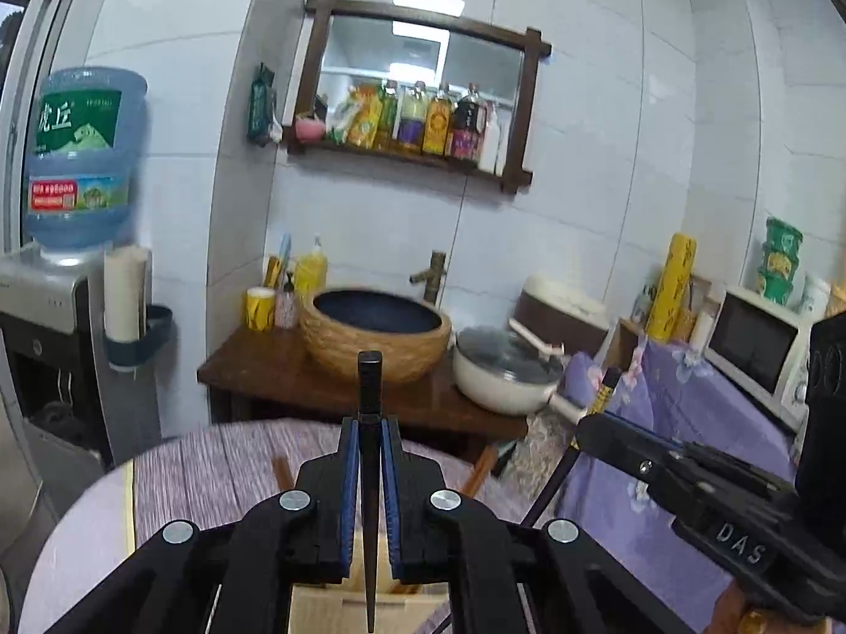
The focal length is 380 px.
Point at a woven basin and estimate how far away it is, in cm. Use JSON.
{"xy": [408, 319], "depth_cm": 107.1}
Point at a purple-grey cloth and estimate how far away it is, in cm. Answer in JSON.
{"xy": [675, 395], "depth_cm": 81.7}
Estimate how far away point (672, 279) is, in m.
0.913
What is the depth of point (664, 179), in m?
0.987
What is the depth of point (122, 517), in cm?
39.4
